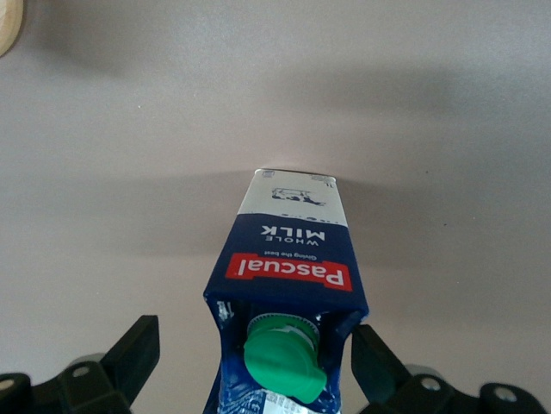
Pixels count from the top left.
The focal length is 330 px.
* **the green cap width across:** 0.03 metres
